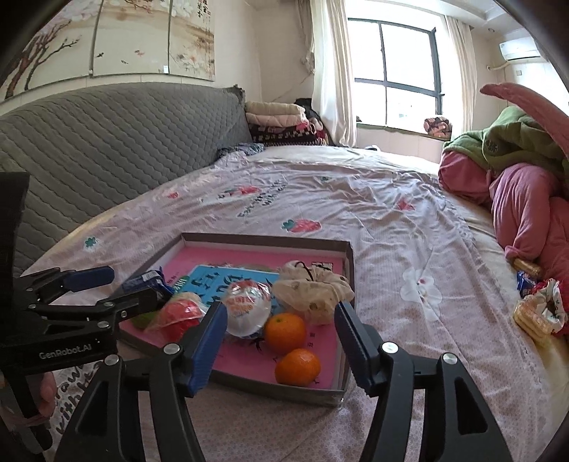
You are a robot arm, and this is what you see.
Estimate the camera's range to the grey quilted headboard at 107,149.
Options: 1.126 meters | 0.311 meters | 0.591 meters
0.591 meters
Does the spot at 415,244 appear deeper in the image than the spot at 293,326?
Options: No | Yes
Yes
Report the depth value at the spot at 168,202.
Options: 0.594 meters | 1.071 meters
0.594 meters
Give me the depth of the spot at 262,324.
Options: 0.192 meters | 0.109 meters | 0.336 meters
0.192 meters
If you measured straight from the spot at 293,326 to the grey quilted headboard at 107,149 with a ruler, what would you get?
Options: 1.838 meters | 0.939 meters | 3.595 meters
0.939 meters
Check whether the distance from the camera to the spot at 306,217 exceeds 0.9 meters.
Options: Yes | No
No
If I'm looking through this camera, how far away is the spot at 267,291?
Options: 0.224 meters | 0.154 meters | 0.326 meters
0.224 meters
